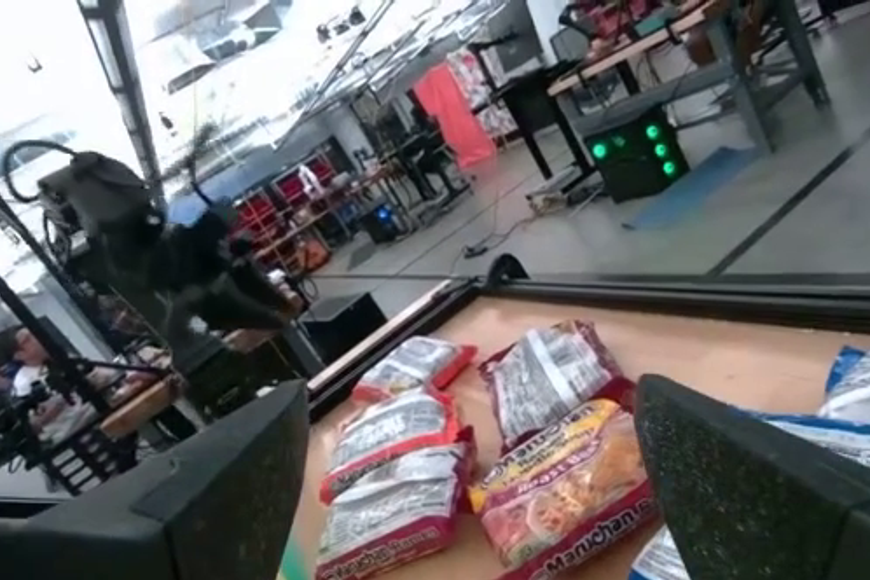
(1) Determine, in the wrist camera frame, whether the TCP must shift up or down to point straight at the dark red Maruchan packet at (390, 517).
Solution: Move the hand down.
(2) From the wrist camera, does the dark red Maruchan packet at (390, 517) show up left or right of the gripper?
Solution: left
(3) Looking down the gripper's axis, how far ahead of the tips is the dark red Maruchan packet at (390, 517)?
Solution: 9 inches from the fingertips.
